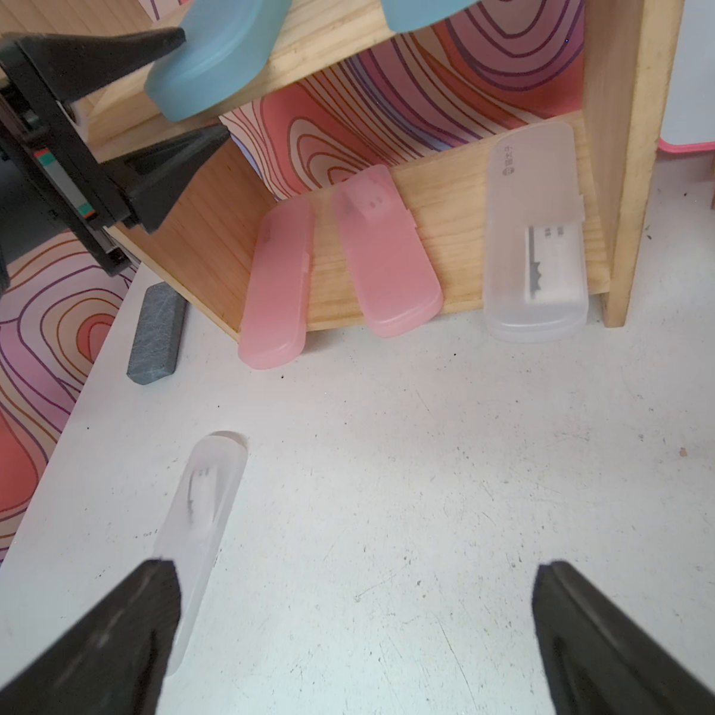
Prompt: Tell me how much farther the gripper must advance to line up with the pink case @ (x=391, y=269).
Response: 317 millimetres.

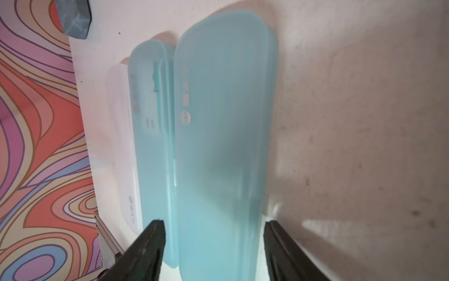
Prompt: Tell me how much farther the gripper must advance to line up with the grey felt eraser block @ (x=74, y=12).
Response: 254 millimetres.

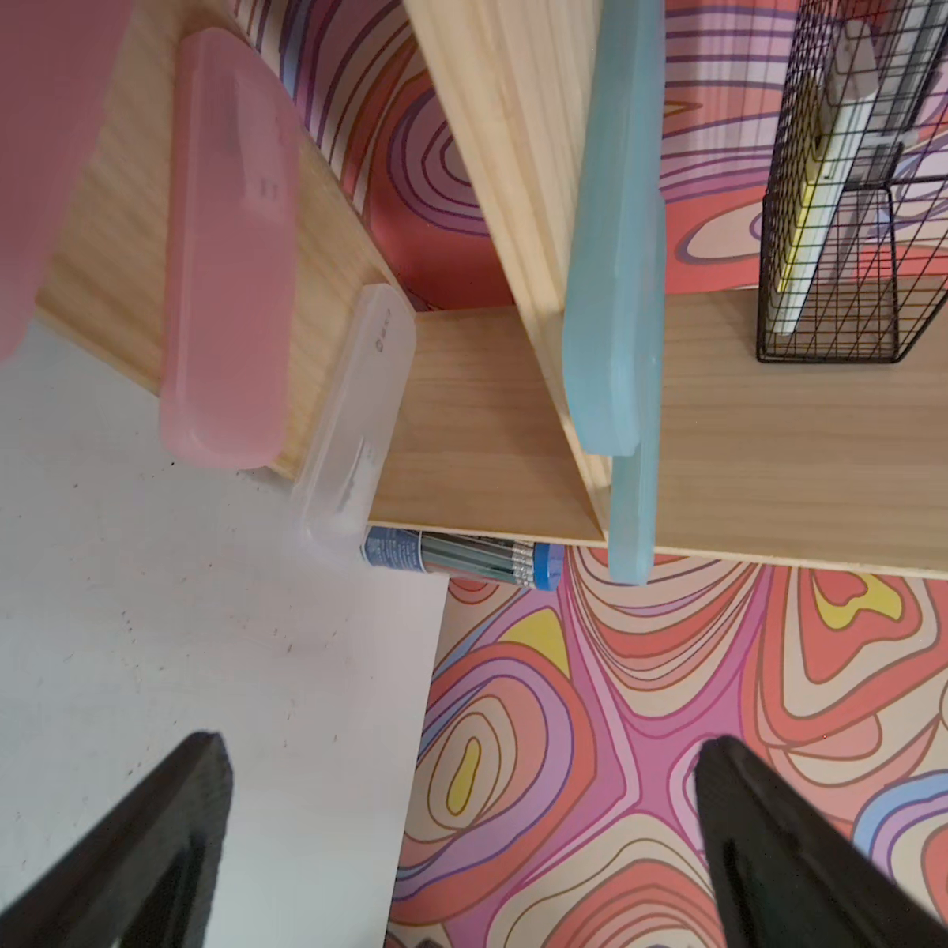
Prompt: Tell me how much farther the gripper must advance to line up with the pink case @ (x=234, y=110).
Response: 272 millimetres.

